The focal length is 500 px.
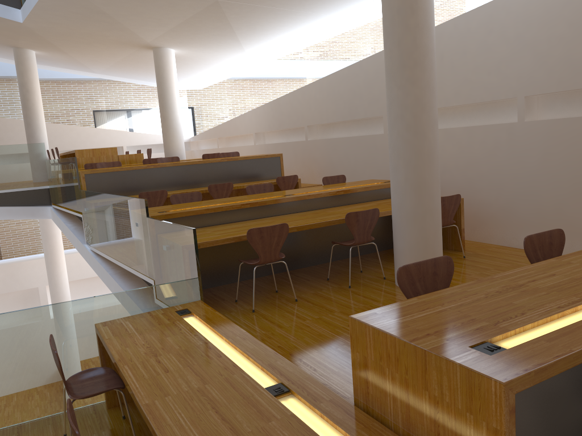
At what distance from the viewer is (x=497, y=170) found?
18.7ft

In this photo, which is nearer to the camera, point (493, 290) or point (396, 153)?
point (493, 290)

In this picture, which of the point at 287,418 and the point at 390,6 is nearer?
the point at 287,418

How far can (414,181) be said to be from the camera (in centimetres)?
425

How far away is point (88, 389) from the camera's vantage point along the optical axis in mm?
2985

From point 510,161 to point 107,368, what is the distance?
4545mm

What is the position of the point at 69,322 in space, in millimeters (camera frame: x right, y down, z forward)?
(-1512, 710, 3433)

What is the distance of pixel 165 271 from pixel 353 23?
205 inches

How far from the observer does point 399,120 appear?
13.9 feet

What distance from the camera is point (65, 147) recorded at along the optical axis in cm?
1321

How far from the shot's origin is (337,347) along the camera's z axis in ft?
10.8

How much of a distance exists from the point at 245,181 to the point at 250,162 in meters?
0.33

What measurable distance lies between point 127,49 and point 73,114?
4006mm

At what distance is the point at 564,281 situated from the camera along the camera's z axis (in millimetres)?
2332

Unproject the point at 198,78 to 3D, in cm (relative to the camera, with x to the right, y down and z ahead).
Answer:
(-245, -369, 1327)

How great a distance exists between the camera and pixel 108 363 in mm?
3456

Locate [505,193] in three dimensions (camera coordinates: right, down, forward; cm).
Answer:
(240, -27, 564)

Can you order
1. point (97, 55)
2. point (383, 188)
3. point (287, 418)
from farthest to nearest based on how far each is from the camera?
point (97, 55)
point (383, 188)
point (287, 418)

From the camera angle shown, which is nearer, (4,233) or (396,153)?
(396,153)

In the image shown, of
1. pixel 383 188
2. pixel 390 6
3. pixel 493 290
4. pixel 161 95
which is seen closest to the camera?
pixel 493 290

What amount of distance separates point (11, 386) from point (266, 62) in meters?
8.32

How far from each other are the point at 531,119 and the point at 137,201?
13.6 feet

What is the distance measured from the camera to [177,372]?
2.58 m
